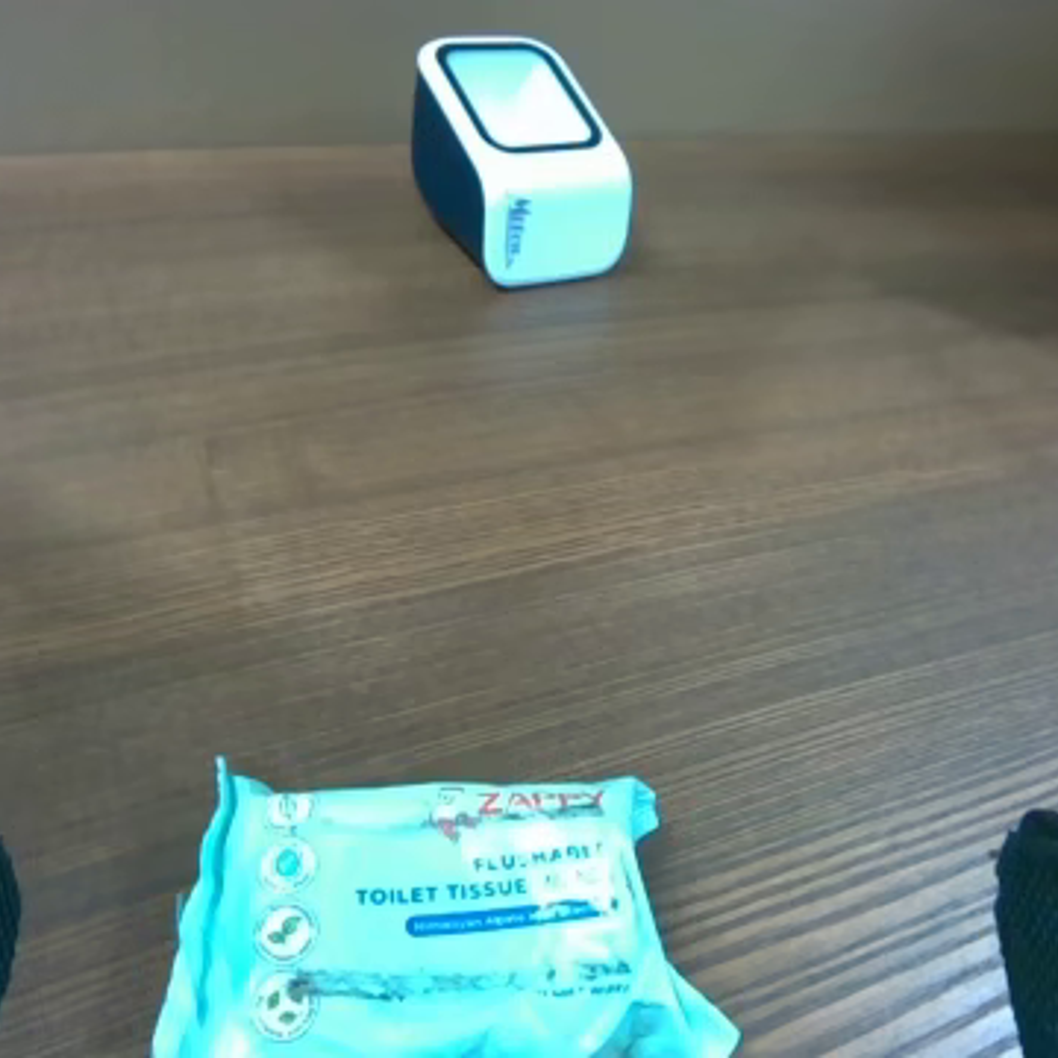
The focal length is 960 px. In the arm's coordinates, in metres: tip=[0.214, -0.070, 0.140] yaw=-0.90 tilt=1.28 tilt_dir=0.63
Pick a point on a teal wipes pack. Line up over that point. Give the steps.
Teal wipes pack: at (421, 924)
Where the gripper would land: below the image
Gap right in the image ~ -0.002 m
Gap up in the image ~ 0.052 m
Image right, in the arm's axes = (cos(yaw), sin(yaw)) = (cos(-0.90), sin(-0.90)) = (0.622, -0.783)
Image up, in the arm's axes = (-sin(yaw), cos(yaw)) = (0.783, 0.622)
Move = gap right * image right + gap up * image up = -0.002 * (0.622, -0.783) + 0.052 * (0.783, 0.622) = (0.039, 0.034) m
Target = tip + move = (0.214, -0.070) + (0.039, 0.034) = (0.253, -0.036) m
Length of the move = sqrt(0.039**2 + 0.034**2) = 0.052 m
Lined up before moving (within 0.02 m)? 0.052 >= 0.02, so no
